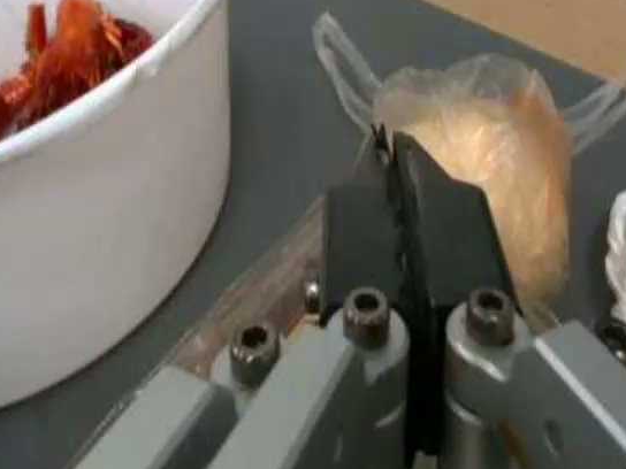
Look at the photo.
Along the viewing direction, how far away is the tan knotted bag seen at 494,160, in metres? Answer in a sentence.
Along the camera's viewing axis, the tan knotted bag seen at 494,160 is 0.196m out.
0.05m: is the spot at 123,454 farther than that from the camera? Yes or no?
yes
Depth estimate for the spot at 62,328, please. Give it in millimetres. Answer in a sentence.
The spot at 62,328 lies at roughly 205mm from the camera.
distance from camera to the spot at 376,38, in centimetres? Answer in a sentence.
Looking through the camera, the spot at 376,38 is about 35.1cm away.
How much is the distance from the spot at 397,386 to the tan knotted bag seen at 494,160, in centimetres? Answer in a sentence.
The distance from the spot at 397,386 to the tan knotted bag seen at 494,160 is 12.0cm.
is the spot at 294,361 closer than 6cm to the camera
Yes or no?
no
